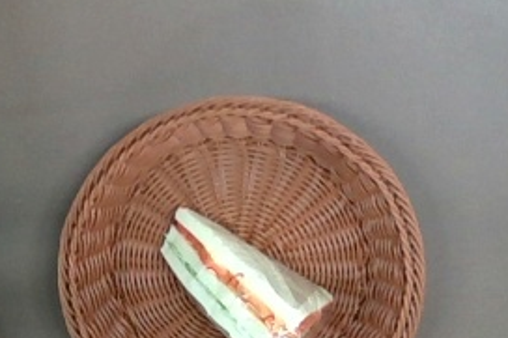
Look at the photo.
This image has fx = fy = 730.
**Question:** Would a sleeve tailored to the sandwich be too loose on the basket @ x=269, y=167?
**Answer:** no

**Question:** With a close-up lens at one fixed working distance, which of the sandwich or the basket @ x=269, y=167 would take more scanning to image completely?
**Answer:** the basket

